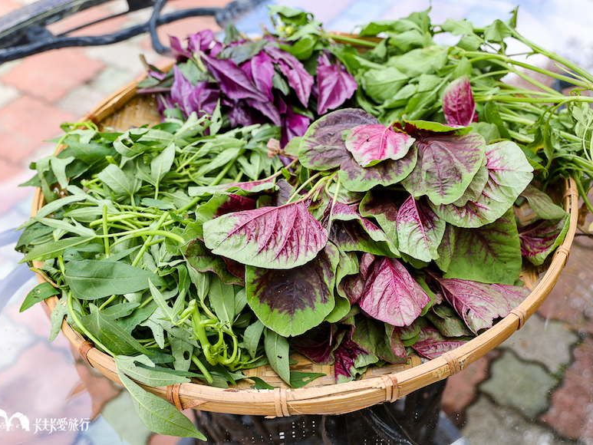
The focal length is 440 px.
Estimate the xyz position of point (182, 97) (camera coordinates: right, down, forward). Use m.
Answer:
(-0.21, -0.23, 0.82)

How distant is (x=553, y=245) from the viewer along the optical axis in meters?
0.62

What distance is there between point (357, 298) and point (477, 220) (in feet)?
0.60

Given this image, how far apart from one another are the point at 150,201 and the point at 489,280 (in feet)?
1.66

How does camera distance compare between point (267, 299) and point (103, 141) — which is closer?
point (267, 299)

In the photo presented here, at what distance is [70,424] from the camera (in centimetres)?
60

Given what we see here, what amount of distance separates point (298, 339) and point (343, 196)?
20cm

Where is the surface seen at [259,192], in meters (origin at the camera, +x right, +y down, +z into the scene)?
(-0.05, -0.04, 0.62)

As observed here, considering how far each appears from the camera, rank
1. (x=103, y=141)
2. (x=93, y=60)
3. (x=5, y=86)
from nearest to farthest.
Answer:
(x=103, y=141)
(x=5, y=86)
(x=93, y=60)

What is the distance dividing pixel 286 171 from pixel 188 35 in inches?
16.7

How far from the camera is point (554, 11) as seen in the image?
1064 millimetres

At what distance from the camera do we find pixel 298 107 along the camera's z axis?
33.1 inches

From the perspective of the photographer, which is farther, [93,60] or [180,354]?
[93,60]

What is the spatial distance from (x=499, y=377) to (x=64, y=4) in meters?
1.18

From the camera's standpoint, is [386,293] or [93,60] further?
[93,60]

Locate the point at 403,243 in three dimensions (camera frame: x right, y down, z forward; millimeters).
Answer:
(134, 27, 555)

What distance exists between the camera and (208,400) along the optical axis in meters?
0.50

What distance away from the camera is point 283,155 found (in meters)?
0.73

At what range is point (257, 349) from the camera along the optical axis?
0.59 m

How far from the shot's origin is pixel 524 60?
1013 millimetres

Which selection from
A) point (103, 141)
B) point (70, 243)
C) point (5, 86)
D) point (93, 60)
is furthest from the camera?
point (93, 60)

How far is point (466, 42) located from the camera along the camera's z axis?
0.74m

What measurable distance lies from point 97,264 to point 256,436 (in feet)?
1.02
